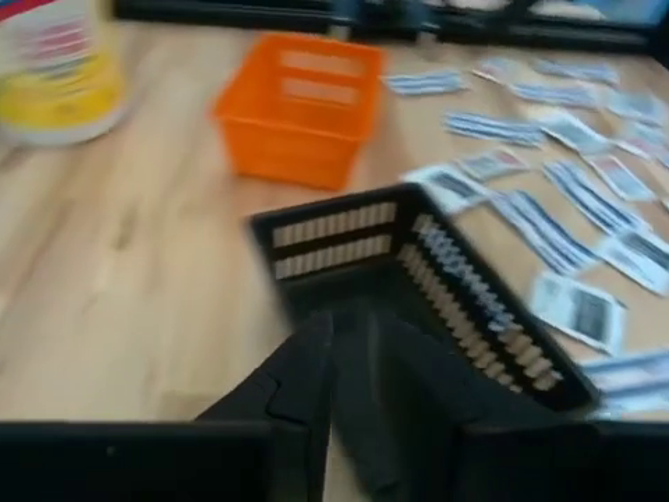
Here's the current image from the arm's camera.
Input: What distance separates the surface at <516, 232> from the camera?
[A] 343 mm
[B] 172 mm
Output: [A] 343 mm
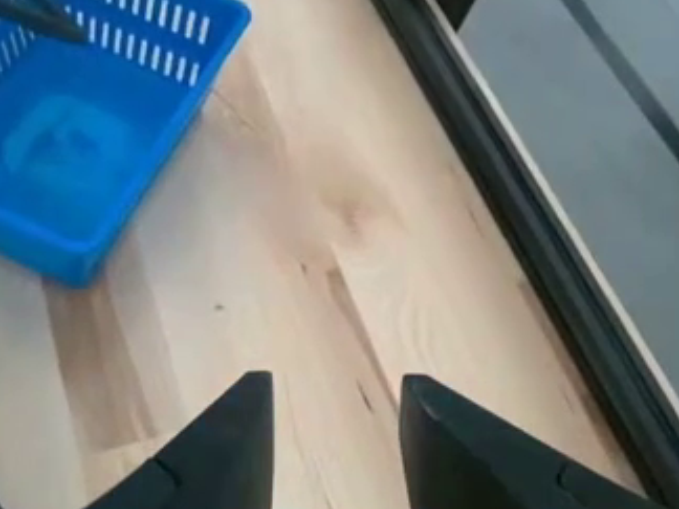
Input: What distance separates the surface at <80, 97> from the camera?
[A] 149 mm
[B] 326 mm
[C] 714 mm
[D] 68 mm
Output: [B] 326 mm
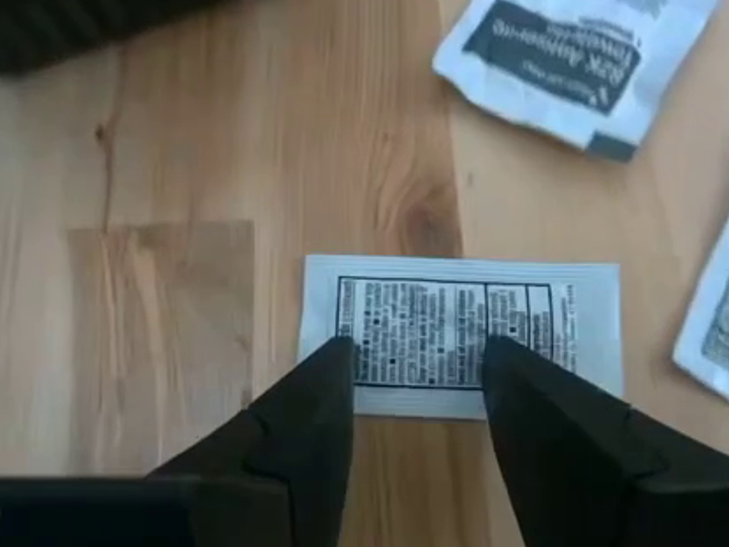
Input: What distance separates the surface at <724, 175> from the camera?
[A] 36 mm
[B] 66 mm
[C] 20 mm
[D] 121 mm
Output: [D] 121 mm
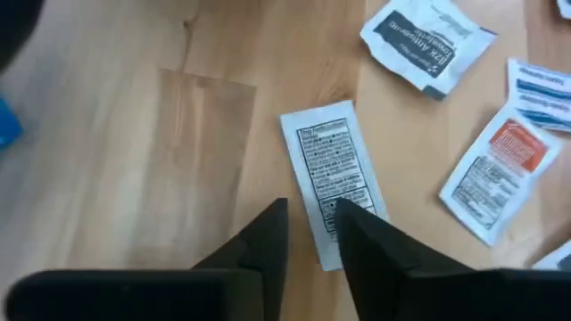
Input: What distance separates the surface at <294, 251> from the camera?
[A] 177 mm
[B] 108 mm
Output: [B] 108 mm
